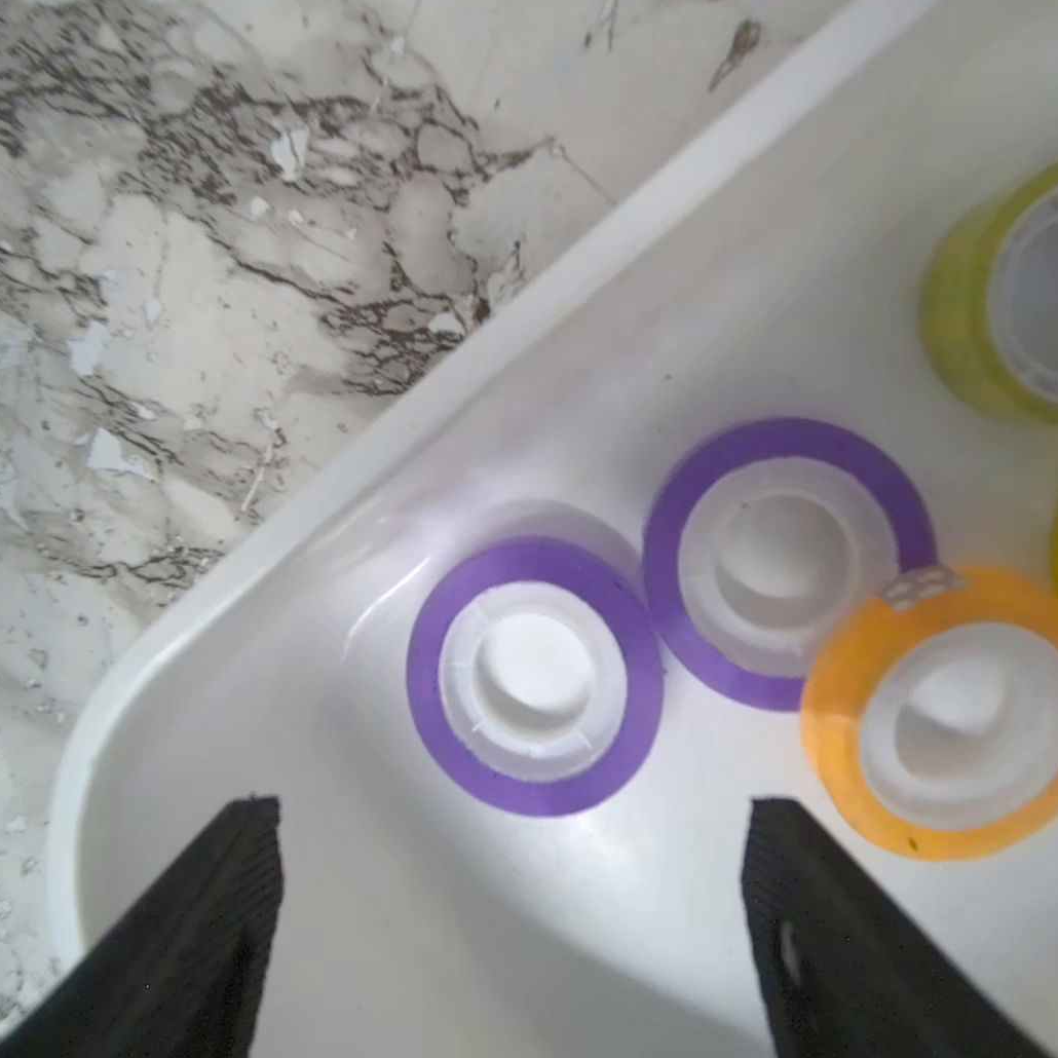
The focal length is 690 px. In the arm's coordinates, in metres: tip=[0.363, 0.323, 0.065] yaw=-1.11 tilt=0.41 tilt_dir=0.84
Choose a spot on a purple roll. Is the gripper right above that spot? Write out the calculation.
Purple roll: pixel (532, 559)
Going straight down, the gripper lands at: (536, 687)
Error right in the image ≈ 0.000 m
Error up in the image ≈ 0.027 m
Image right, in the arm's axes = (cos(yaw), sin(yaw)) = (cos(-1.11), sin(-1.11)) = (0.445, -0.896)
Image up, in the arm's axes = (-sin(yaw), cos(yaw)) = (0.896, 0.445)
Move = error right × image right + error up × image up = 0.000 × (0.445, -0.896) + 0.027 × (0.896, 0.445) = (0.024, 0.012) m
New position = tip + move = (0.363, 0.323) + (0.024, 0.012) = (0.387, 0.335) m
Distance to move = √(0.024² + 0.012²) = 0.027 m
Lined up (within 0.02 m)? 0.027 ≥ 0.02, so no
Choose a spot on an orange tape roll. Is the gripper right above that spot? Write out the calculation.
Orange tape roll: pixel (964, 683)
Going straight down, the gripper lands at: (536, 687)
Error right in the image ≈ 0.081 m
Error up in the image ≈ 0.008 m
Image right, in the arm's axes = (cos(yaw), sin(yaw)) = (cos(-1.11), sin(-1.11)) = (0.445, -0.896)
Image up, in the arm's axes = (-sin(yaw), cos(yaw)) = (0.896, 0.445)
Move = error right × image right + error up × image up = 0.081 × (0.445, -0.896) + 0.008 × (0.896, 0.445) = (0.043, -0.069) m
New position = tip + move = (0.363, 0.323) + (0.043, -0.069) = (0.406, 0.254) m
Distance to move = √(0.043² + (-0.069)²) = 0.081 m
Lined up (within 0.02 m)? 0.081 ≥ 0.02, so no
